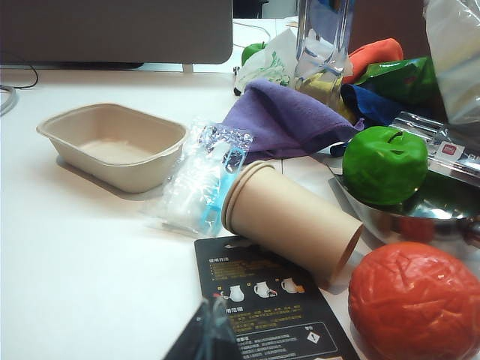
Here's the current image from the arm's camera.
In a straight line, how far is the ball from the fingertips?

About 0.138 m

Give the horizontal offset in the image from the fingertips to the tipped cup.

Right: 0.047 m

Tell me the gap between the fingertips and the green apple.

About 0.270 m

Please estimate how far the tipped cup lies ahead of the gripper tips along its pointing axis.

About 0.148 m

